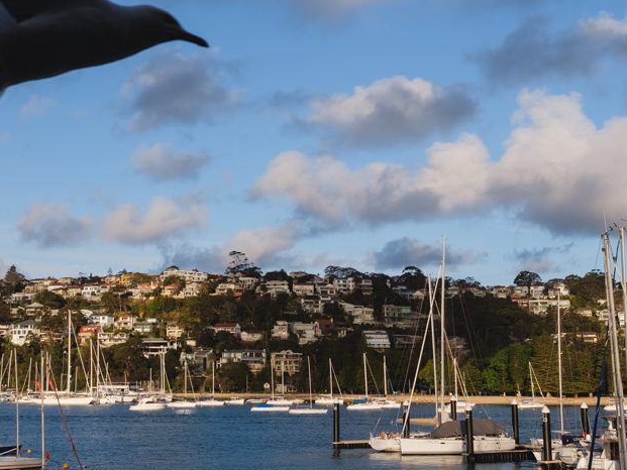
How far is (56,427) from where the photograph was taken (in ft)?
260

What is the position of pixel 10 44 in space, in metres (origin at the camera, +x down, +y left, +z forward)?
(-0.56, 0.89, 2.98)

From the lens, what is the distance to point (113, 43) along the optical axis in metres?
2.99

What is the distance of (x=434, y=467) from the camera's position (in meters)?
48.1

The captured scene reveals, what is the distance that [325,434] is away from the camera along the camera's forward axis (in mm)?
70154

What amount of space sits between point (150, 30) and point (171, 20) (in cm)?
7

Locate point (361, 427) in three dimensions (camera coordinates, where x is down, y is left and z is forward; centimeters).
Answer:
(1373, -339, 7676)

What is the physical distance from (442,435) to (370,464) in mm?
4014

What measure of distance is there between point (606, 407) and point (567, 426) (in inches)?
207

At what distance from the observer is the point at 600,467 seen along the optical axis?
144 feet

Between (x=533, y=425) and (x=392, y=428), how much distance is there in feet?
42.8

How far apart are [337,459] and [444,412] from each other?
6.14m

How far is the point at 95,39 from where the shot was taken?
2.97 m

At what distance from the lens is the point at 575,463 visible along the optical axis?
46.2 metres

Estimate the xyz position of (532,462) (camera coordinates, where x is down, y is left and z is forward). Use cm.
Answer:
(1038, -1001, 4957)

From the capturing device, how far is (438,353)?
2305 inches

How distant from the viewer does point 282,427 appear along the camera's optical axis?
77.8 metres

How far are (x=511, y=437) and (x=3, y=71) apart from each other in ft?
182
